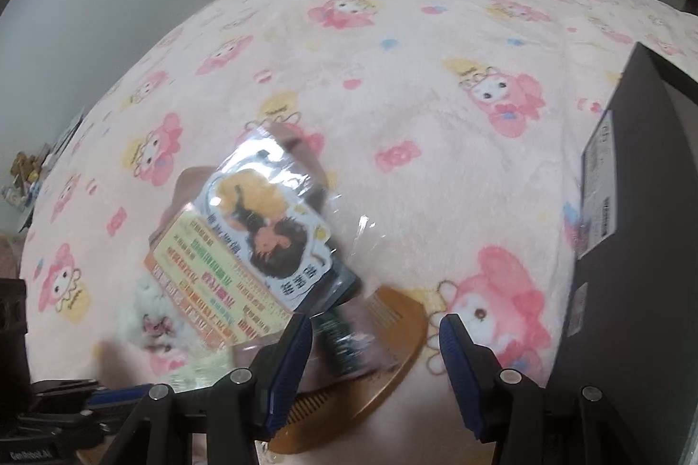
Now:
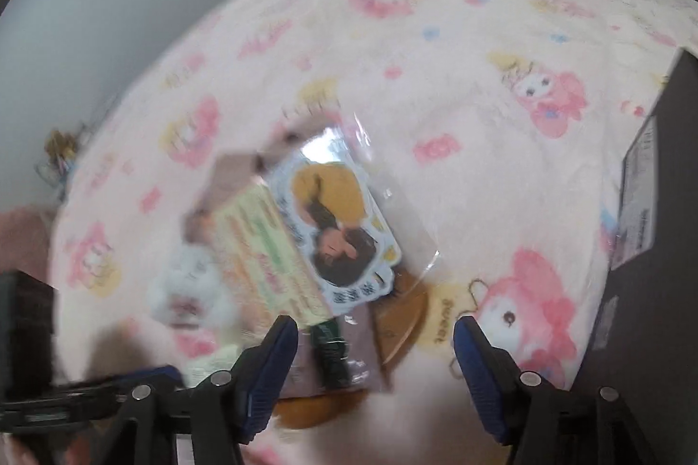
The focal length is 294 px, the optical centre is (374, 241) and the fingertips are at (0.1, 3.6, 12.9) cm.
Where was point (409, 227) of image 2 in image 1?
[375, 235]
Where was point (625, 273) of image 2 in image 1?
[592, 260]
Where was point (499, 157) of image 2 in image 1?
[459, 160]
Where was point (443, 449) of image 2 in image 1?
[426, 444]
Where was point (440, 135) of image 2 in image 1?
[401, 142]
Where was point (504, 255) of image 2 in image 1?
[470, 254]
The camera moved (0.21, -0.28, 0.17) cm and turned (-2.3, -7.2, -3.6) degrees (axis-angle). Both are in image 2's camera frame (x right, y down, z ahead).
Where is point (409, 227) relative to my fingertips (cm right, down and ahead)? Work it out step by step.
Same point in image 1: (375, 235)
Lens distortion: small
With the camera's turn undone = (375, 235) rotated by (2.3, 7.2, 3.6) degrees = (413, 224)
Parallax in x = 413 - 409 = 4 px, too small to triangulate
Estimated depth ≈ 16.5 cm
Right of the camera = (x - centre x) · depth / focal length = (409 - 374) · 16.5 / 294 = 2.0 cm
Down from the camera = (y - centre y) · depth / focal length = (227 - 241) · 16.5 / 294 = -0.8 cm
From the fingertips = (right, down, depth) - fingertips = (2.0, -0.8, 16.5) - (0.1, 3.6, 12.9) = (1.9, -4.4, 3.6) cm
Between the fingers? no
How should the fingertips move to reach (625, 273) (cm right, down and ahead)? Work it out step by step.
Same point in image 1: (592, 260)
Lens distortion: too large to triangulate
Estimated depth ≈ 11.3 cm
Right of the camera ≈ 13.3 cm
Down from the camera ≈ 1.7 cm
From the fingertips = (right, down, depth) - fingertips = (13.3, 1.7, 11.3) - (0.1, 3.6, 12.9) = (13.2, -1.9, -1.6) cm
Between the fingers? no
